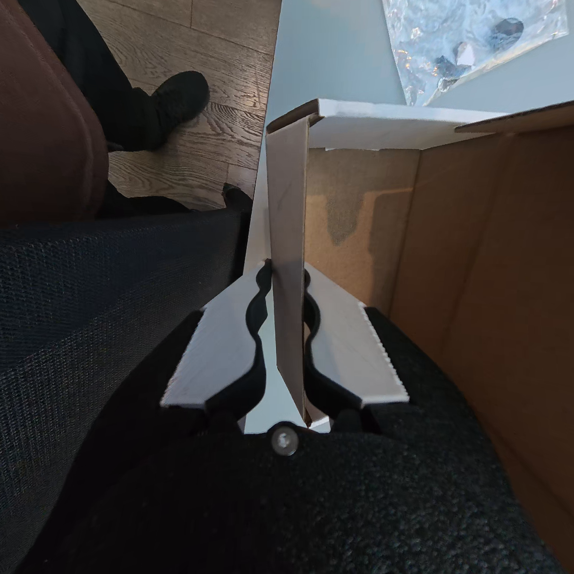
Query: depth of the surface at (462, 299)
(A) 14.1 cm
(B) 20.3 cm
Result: (A)
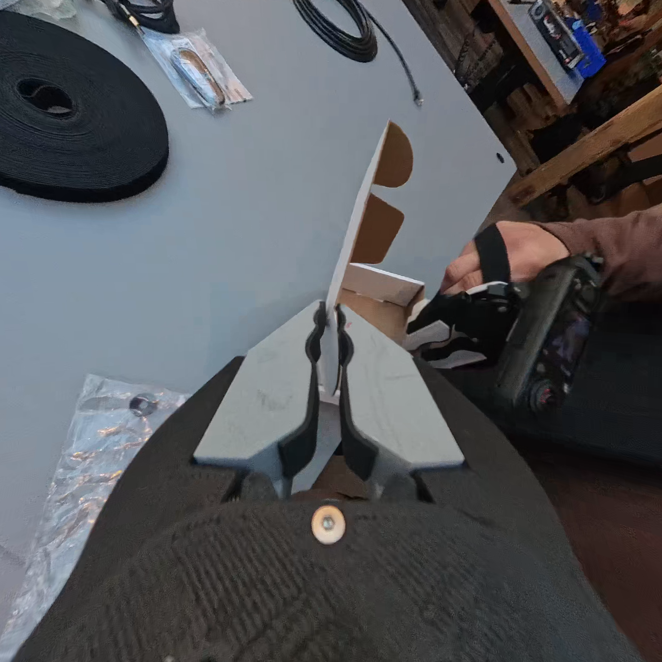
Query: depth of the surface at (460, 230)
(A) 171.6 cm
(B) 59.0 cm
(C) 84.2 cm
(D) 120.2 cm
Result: (B)
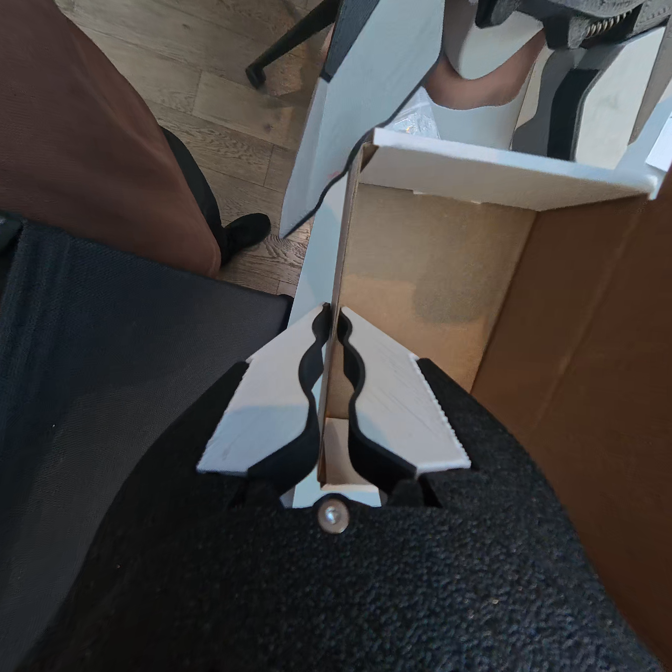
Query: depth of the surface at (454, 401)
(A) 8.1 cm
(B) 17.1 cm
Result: (A)
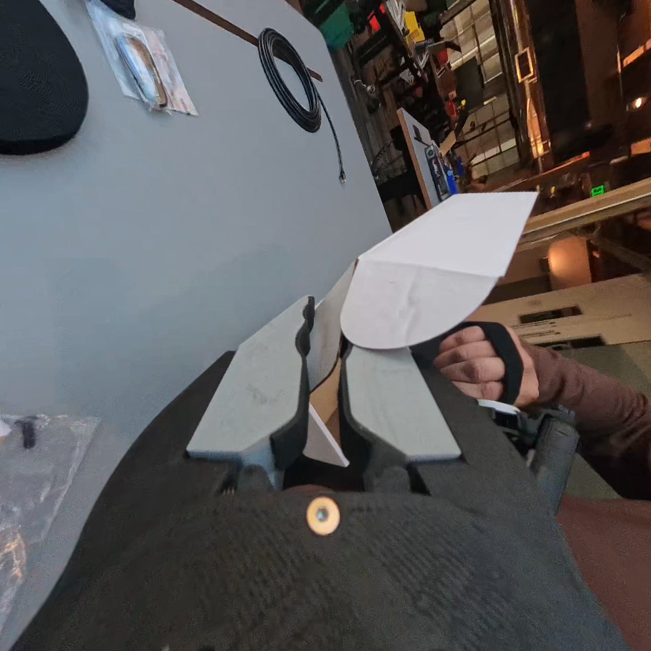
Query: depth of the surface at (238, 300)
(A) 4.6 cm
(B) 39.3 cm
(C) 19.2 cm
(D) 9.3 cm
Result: (B)
